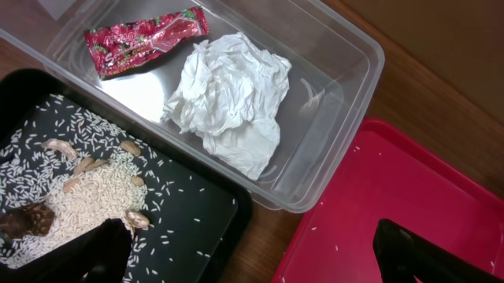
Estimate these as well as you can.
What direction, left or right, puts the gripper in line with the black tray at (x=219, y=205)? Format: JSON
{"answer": "left"}

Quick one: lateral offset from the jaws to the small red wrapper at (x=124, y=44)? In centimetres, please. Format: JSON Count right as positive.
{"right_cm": -14.5}

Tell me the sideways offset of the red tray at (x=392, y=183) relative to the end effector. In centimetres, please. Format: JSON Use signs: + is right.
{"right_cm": 18.8}

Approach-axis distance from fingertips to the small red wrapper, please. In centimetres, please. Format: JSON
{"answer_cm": 23.7}

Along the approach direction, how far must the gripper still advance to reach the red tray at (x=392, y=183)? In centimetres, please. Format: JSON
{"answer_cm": 21.1}

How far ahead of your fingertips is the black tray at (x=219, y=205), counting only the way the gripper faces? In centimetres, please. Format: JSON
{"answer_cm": 16.0}

